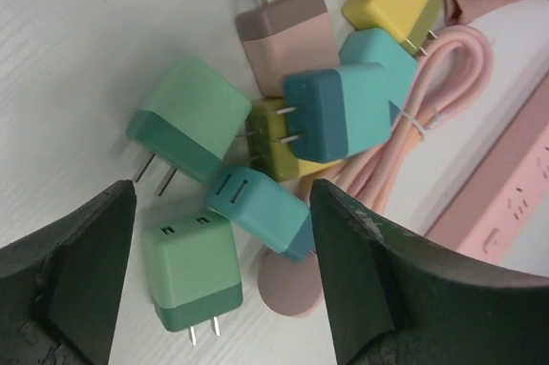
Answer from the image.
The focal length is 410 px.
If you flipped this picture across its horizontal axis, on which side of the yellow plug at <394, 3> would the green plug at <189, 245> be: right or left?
left
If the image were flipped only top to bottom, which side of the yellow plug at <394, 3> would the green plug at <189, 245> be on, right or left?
left
